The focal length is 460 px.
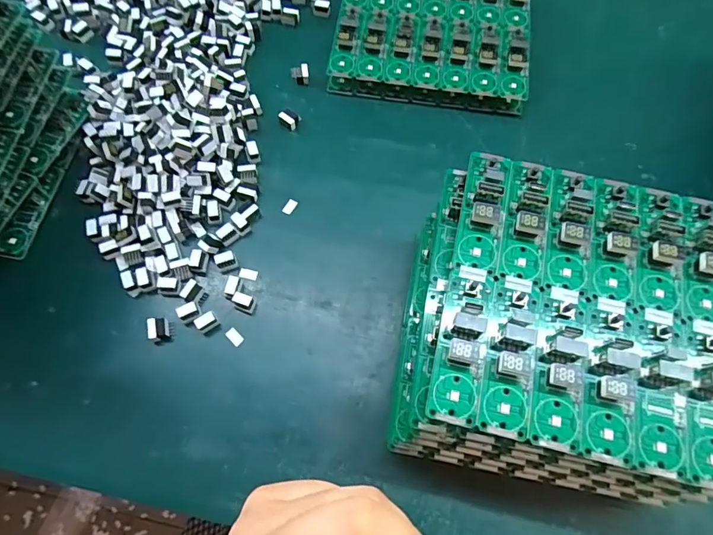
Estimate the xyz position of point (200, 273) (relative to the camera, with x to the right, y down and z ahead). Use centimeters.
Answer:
(-10.1, 0.4, 29.8)

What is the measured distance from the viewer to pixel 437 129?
1.133ft

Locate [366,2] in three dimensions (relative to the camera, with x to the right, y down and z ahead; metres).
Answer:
(0.008, -0.213, 0.370)

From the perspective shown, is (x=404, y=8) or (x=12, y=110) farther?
(x=404, y=8)

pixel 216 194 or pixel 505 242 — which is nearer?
pixel 505 242

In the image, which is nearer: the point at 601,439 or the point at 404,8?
the point at 601,439

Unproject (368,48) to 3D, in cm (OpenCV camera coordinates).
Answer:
(0.9, -16.6, 35.0)

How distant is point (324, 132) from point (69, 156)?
0.182m

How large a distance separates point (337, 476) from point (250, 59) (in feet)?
1.012

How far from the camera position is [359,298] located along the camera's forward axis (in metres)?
0.298

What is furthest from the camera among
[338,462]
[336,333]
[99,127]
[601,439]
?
[99,127]

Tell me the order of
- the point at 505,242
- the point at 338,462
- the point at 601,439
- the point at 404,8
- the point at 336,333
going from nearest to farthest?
1. the point at 601,439
2. the point at 505,242
3. the point at 338,462
4. the point at 336,333
5. the point at 404,8

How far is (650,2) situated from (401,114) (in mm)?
248

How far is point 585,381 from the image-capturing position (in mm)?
201

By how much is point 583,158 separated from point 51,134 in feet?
1.238

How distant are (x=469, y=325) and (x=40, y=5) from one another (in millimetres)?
421

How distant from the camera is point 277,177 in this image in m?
0.328

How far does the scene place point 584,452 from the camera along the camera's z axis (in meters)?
0.190

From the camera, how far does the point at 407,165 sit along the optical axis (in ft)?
1.089

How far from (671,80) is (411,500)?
0.371 meters

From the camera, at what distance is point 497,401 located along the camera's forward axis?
0.645ft

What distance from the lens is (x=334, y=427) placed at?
0.269m

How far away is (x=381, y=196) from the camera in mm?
323
